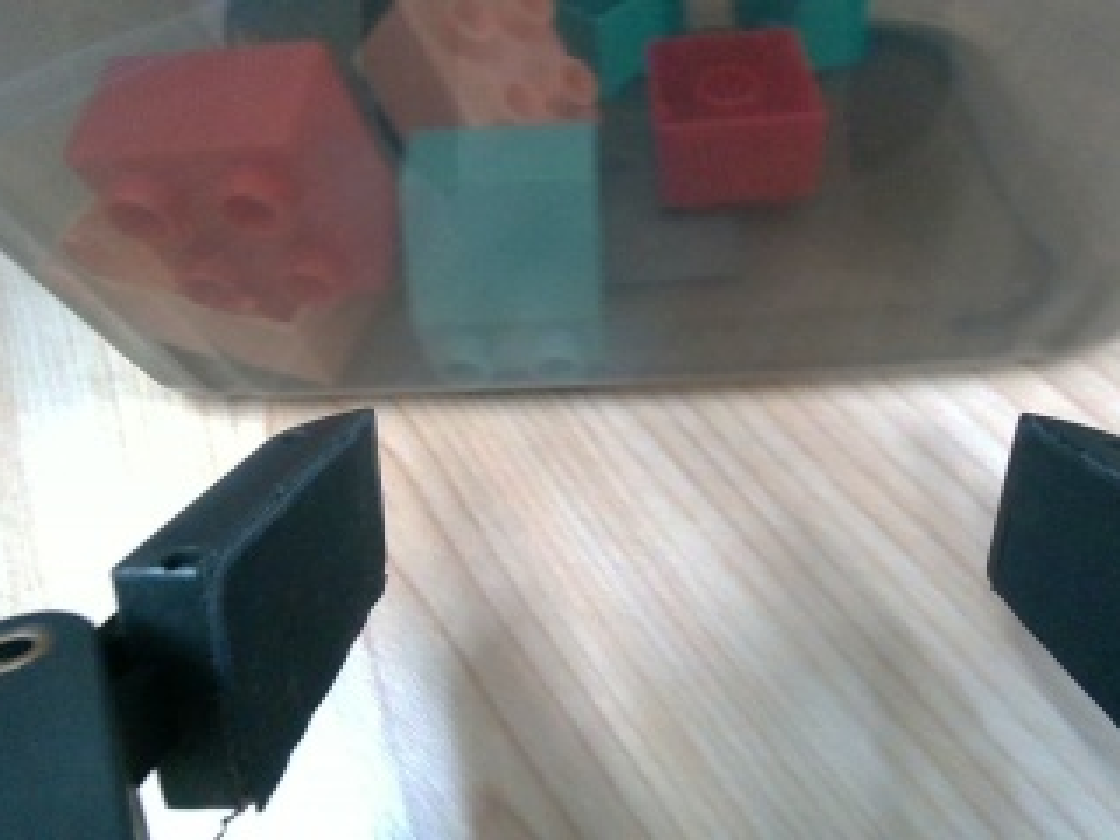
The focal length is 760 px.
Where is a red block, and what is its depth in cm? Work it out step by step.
Position in the image: (733, 89)
Opposite edges: (655, 124), (823, 111)
Size in pixels = sqrt((823 - 655)^2 + (124 - 111)^2) = 169 px
Physical size ≈ 2.0 cm
Depth = focal length * physical size / size in pixels = 760 * 2.0 / 169 = 9.0 cm
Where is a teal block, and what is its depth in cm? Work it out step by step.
Position in the image: (502, 225)
Opposite edges: (407, 259), (599, 249)
Size in pixels = sqrt((599 - 407)^2 + (259 - 249)^2) = 192 px
Physical size ≈ 2.8 cm
Depth = focal length * physical size / size in pixels = 760 * 2.8 / 192 = 11.1 cm
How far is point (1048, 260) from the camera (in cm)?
11.5
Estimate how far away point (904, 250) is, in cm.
11.1
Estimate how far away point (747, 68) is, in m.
0.085
